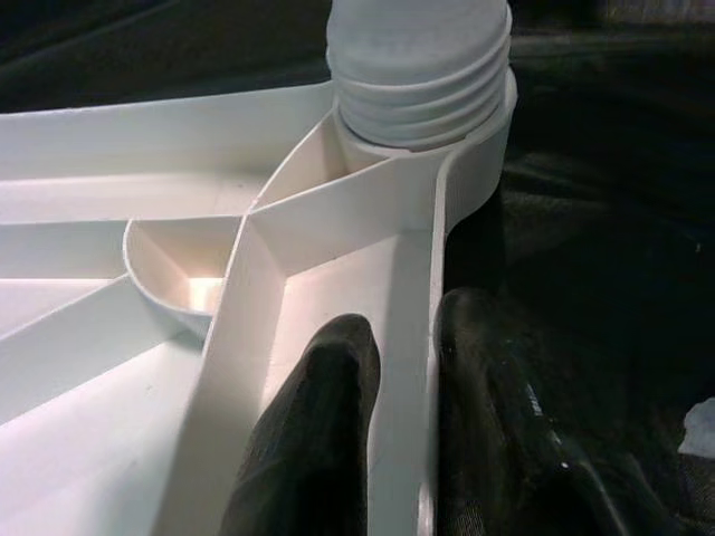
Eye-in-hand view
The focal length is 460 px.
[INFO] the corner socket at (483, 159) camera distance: 14 cm
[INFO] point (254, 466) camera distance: 6 cm
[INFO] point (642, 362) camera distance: 12 cm
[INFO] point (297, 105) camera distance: 17 cm
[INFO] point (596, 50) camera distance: 18 cm
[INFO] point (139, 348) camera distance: 16 cm
